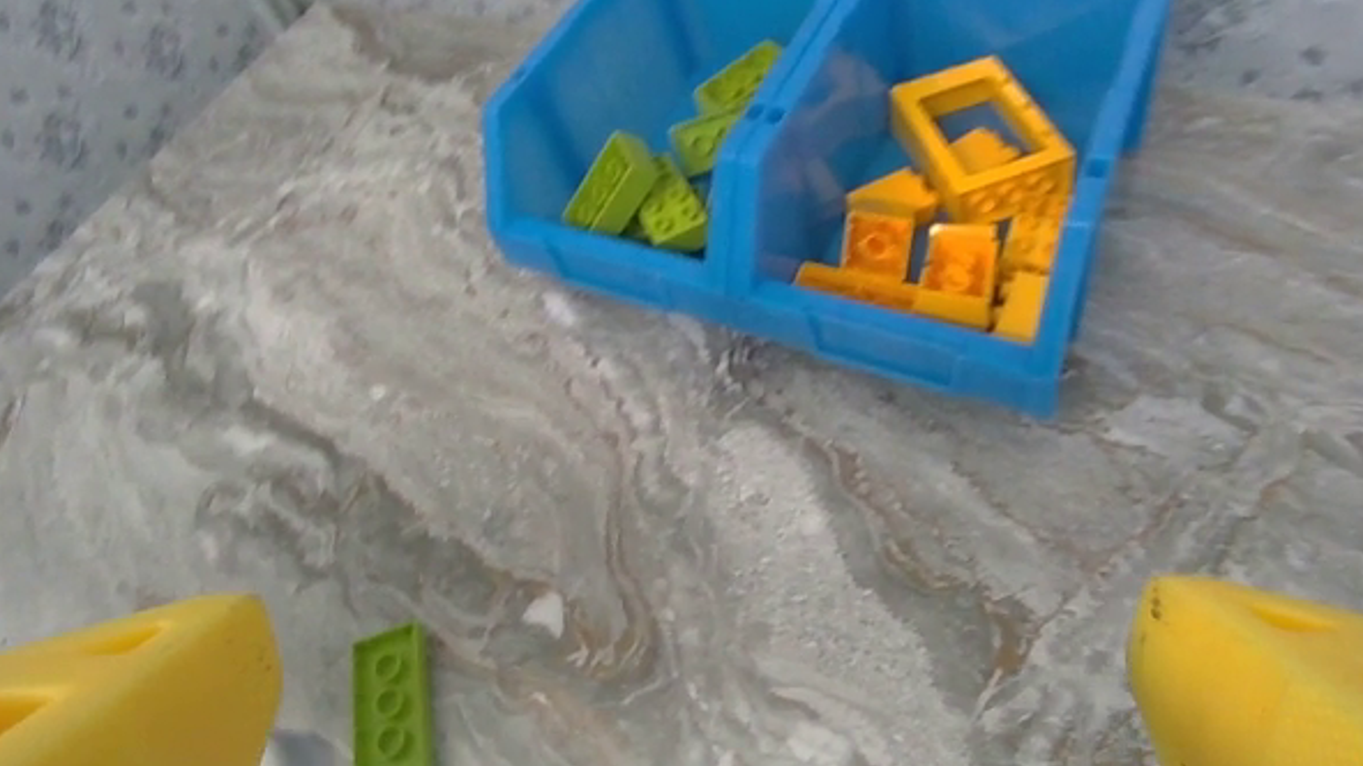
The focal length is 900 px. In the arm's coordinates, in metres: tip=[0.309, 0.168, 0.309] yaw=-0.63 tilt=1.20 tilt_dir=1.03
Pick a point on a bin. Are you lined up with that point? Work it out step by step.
Bin: at (610, 254)
Spot straight below the gripper: below the image
Offset right in the image ≈ -0.095 m
Offset up in the image ≈ 0.293 m
Image right, in the arm's axes = (cos(yaw), sin(yaw)) = (cos(-0.63), sin(-0.63)) = (0.808, -0.589)
Image up, in the arm's axes = (-sin(yaw), cos(yaw)) = (0.589, 0.808)
Move = offset right × image right + offset up × image up = -0.095 × (0.808, -0.589) + 0.293 × (0.589, 0.808) = (0.096, 0.293) m
New position = tip + move = (0.309, 0.168) + (0.096, 0.293) = (0.405, 0.461) m
Length of the move = √(0.096² + 0.293²) = 0.308 m
Lined up (within 0.02 m)? 0.308 ≥ 0.02, so no
